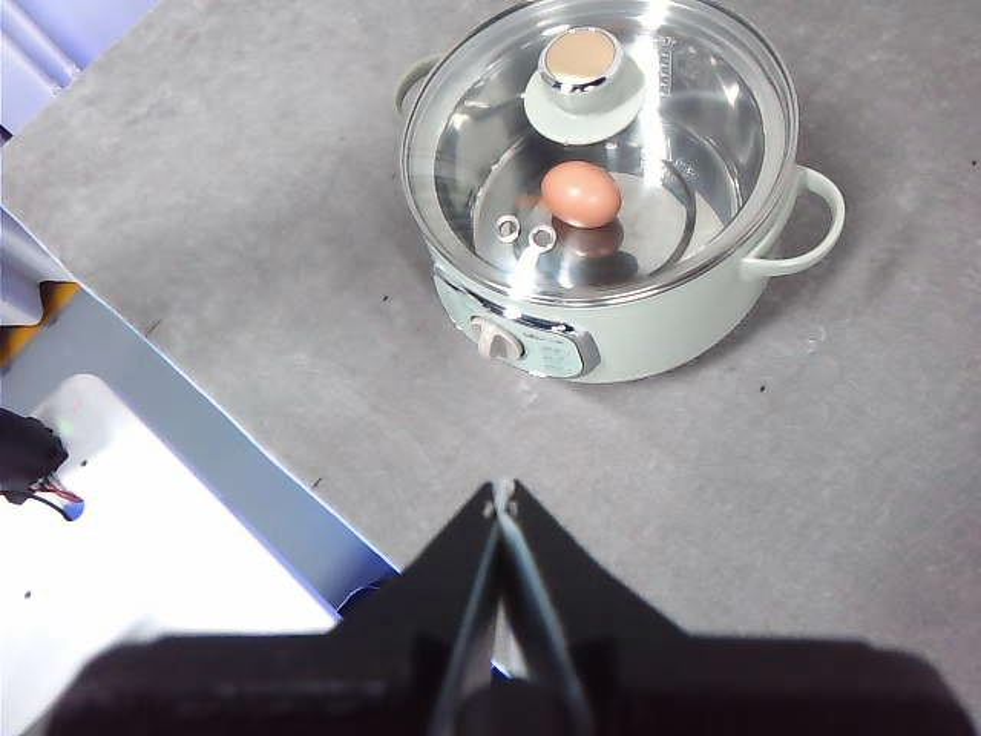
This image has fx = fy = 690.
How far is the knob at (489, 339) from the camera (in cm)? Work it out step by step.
Real span ≈ 3.4 cm
Endpoints: (472, 329), (518, 357)
Span in pixels = √((518 - 472)² + (357 - 329)²) = 54 px
Distance from the camera = focal length × real span / span in pixels = 690 × 3.4 / 54 = 43.4 cm
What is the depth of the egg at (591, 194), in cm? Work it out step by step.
Real span ≈ 5.3 cm
Endpoints: (543, 194), (620, 194)
Span in pixels = 620 - 543 = 77 px
Distance from the camera = focal length × real span / span in pixels = 690 × 5.3 / 77 = 47.5 cm
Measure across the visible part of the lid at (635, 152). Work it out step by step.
Real span ≈ 23.8 cm
Endpoints: (402, 152), (794, 152)
Span in pixels = 794 - 402 = 392 px
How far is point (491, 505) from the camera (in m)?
0.117
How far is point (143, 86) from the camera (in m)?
0.733
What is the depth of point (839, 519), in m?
0.440
